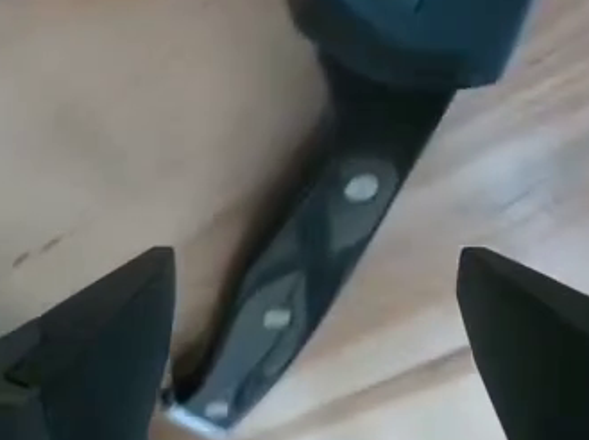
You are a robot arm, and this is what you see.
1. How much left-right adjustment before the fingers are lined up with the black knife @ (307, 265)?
3 mm to the left, roughly.
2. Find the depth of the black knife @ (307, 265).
Approximately 123 mm.
